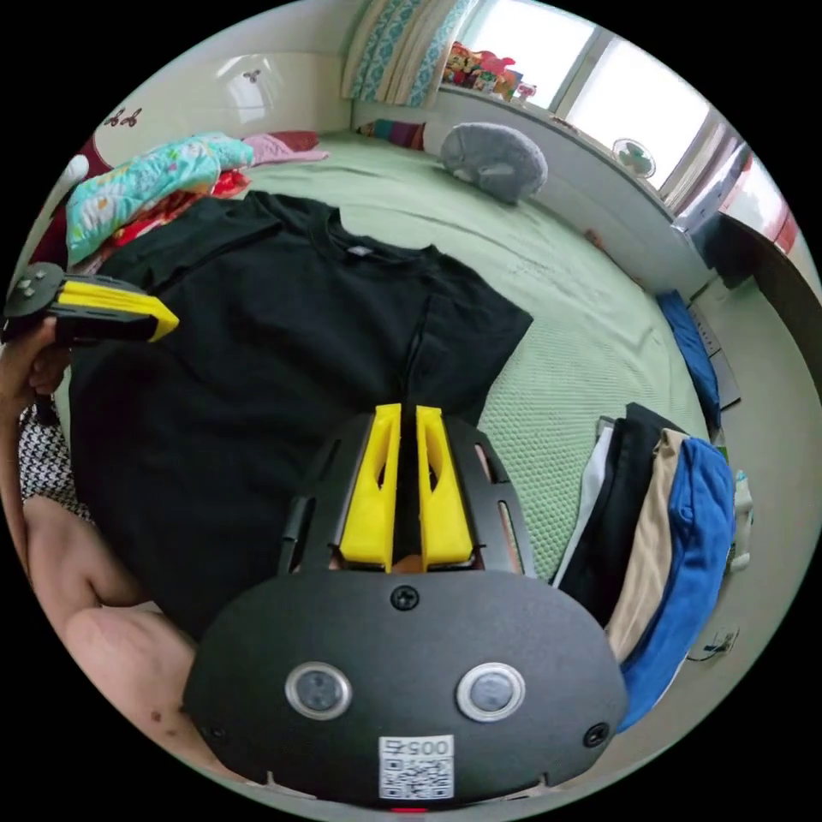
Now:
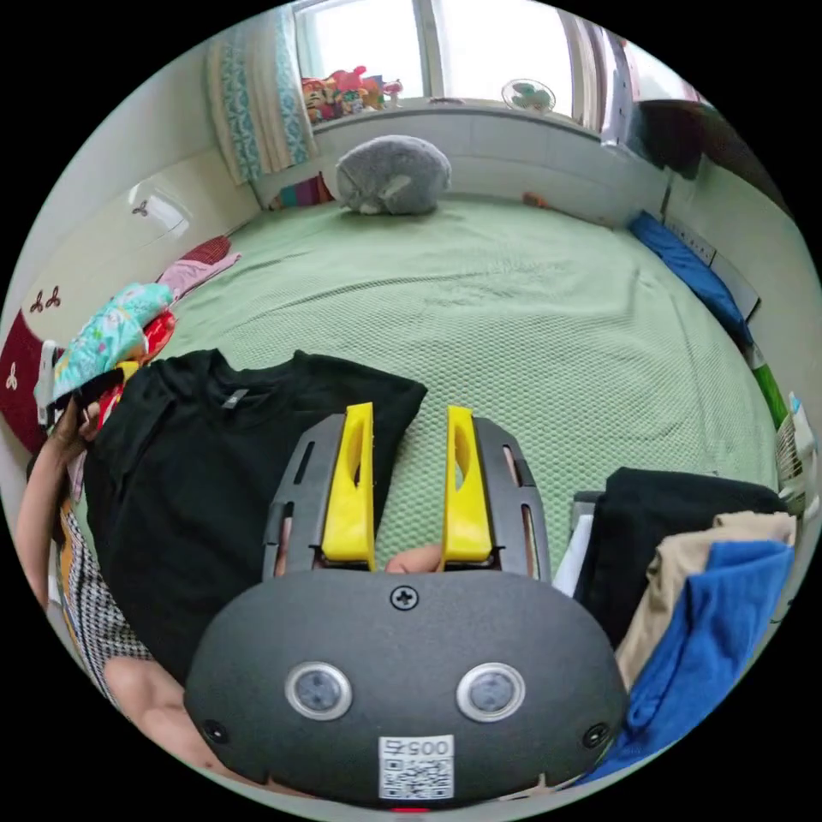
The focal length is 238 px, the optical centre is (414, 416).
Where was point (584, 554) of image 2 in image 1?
[609, 448]
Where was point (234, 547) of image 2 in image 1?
[333, 366]
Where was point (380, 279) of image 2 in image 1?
[480, 234]
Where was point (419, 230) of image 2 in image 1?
[504, 214]
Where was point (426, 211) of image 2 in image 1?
[509, 202]
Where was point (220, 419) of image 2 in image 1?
[337, 260]
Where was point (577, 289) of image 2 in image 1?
[610, 315]
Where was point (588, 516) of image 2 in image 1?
[610, 429]
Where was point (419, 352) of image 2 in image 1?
[516, 294]
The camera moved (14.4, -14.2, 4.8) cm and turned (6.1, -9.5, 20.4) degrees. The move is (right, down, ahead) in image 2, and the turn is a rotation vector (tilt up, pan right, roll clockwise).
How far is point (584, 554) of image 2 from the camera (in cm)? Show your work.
Same point in image 1: (609, 448)
Lens distortion: too large to triangulate
Depth by eye ≈ 14.4 cm
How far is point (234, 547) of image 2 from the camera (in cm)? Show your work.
Same point in image 1: (333, 366)
Lens distortion: too large to triangulate
Depth by eye ≈ 19.0 cm
